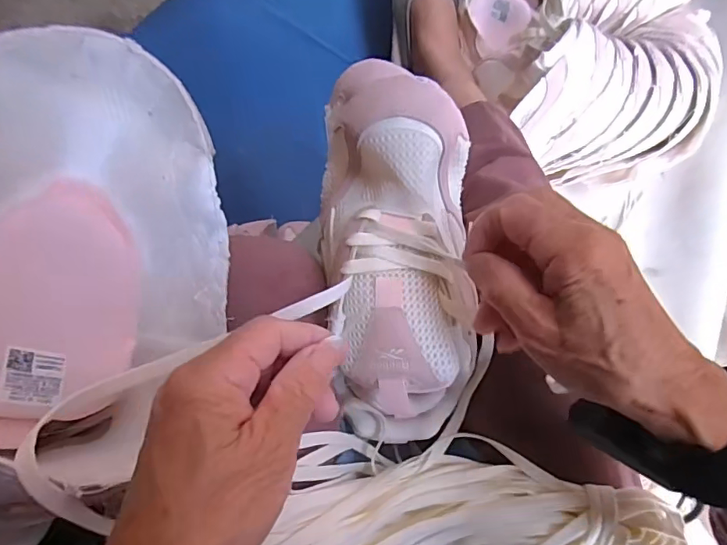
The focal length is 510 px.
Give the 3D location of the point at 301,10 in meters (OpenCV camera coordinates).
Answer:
(-0.074, -0.323, 0.676)

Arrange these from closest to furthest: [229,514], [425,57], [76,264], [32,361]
[229,514] → [32,361] → [76,264] → [425,57]

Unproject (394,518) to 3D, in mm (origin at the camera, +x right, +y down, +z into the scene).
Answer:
(20, 151, 299)

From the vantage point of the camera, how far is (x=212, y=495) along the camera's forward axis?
0.573 ft

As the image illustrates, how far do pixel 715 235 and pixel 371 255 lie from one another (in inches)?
25.31

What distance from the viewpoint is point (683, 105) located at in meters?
0.600

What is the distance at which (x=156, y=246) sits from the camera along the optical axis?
0.285 meters

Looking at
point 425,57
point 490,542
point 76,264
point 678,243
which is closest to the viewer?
point 76,264

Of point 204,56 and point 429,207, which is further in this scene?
point 204,56

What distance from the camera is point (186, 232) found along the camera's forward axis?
28.3 cm

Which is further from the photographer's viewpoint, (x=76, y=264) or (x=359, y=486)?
(x=359, y=486)

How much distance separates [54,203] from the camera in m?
0.259

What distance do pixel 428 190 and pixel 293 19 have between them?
18.52 inches

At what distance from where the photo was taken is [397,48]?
655mm

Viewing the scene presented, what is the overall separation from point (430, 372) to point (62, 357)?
0.183 metres

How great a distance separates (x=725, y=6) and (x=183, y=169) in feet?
2.854

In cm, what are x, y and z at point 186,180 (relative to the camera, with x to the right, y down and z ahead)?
(-8.8, -4.5, 27.1)

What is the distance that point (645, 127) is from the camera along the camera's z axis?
1.969ft

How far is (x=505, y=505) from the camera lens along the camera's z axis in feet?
0.991

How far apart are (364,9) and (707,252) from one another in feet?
1.910

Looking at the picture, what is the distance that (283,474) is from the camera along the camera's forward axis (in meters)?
0.192

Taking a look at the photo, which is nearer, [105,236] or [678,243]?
[105,236]

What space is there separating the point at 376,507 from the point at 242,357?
152mm
